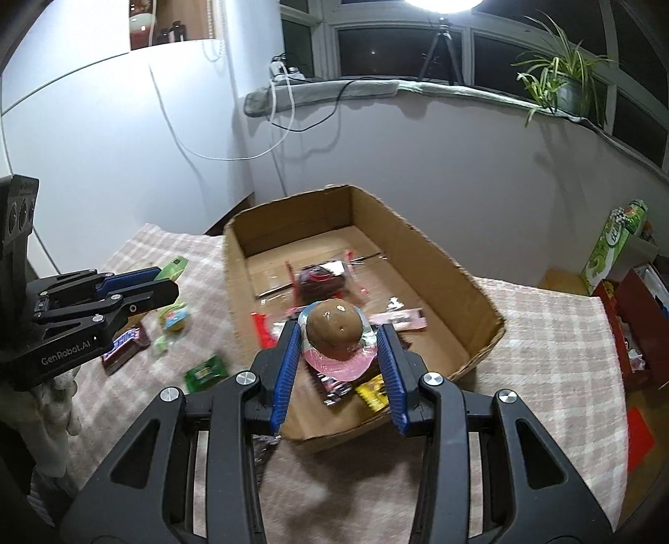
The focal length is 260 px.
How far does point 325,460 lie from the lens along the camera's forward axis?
144 millimetres

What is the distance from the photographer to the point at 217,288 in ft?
0.93

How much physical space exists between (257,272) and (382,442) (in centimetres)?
22.1

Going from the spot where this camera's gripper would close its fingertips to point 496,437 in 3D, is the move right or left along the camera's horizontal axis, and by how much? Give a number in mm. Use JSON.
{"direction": "right", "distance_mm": 47}

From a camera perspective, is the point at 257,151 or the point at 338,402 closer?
the point at 338,402

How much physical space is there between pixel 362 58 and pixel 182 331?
54.76 inches

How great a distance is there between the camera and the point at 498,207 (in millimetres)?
545

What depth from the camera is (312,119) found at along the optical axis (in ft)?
1.90

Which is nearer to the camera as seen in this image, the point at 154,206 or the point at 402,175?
the point at 154,206

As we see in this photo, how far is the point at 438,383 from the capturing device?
2.89 inches

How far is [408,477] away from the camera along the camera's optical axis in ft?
0.42

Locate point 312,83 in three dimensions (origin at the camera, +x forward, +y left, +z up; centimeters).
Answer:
(51.6, 5.8, 44.0)

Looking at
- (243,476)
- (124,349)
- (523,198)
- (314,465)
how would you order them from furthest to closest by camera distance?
(523,198)
(124,349)
(314,465)
(243,476)

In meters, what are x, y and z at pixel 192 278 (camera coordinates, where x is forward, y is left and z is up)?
(0.298, 0.187, -0.018)

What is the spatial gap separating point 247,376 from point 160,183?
569 mm

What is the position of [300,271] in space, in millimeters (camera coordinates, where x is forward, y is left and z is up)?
(244, 34, -6)

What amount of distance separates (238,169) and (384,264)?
2.013 feet

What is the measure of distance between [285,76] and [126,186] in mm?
509

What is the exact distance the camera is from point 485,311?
0.17 metres

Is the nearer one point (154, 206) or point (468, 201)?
point (154, 206)

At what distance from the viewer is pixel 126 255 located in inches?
14.01

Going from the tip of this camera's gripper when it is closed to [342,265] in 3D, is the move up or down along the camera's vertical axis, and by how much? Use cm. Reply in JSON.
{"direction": "up", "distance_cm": 3.6}

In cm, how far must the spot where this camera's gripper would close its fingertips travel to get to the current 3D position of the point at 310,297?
11.3

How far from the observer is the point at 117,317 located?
115 millimetres

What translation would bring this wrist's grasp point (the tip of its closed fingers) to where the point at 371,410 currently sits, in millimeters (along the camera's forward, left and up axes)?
(37, -25, -71)

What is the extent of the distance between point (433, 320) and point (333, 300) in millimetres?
136

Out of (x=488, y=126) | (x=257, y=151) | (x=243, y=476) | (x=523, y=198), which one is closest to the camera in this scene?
(x=243, y=476)
